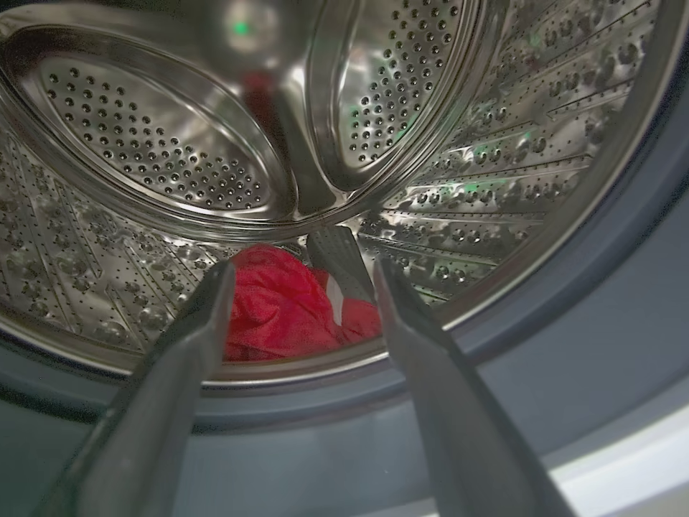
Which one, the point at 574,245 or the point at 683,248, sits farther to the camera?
the point at 574,245

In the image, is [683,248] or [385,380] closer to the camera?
[683,248]

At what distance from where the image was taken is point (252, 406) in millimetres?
214

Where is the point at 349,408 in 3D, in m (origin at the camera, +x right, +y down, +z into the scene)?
(0.002, 0.093, 0.223)

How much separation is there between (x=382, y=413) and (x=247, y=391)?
3.31 inches

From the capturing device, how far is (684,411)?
0.15m

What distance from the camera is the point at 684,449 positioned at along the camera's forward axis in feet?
0.62

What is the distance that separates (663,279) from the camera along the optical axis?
0.551 feet

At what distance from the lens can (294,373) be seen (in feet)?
0.79

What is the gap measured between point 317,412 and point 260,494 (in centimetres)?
5.7

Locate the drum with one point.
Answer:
(141, 144)

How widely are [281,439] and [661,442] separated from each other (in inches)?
7.44

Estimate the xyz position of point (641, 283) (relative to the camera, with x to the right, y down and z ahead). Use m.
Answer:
(0.139, 0.012, 0.175)

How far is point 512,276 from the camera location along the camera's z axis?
0.770ft

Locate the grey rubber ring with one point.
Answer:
(644, 287)

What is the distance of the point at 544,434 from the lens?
0.596 feet

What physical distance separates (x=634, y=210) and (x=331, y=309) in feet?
0.67

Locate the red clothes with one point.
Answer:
(278,309)

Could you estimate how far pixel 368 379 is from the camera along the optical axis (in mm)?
238
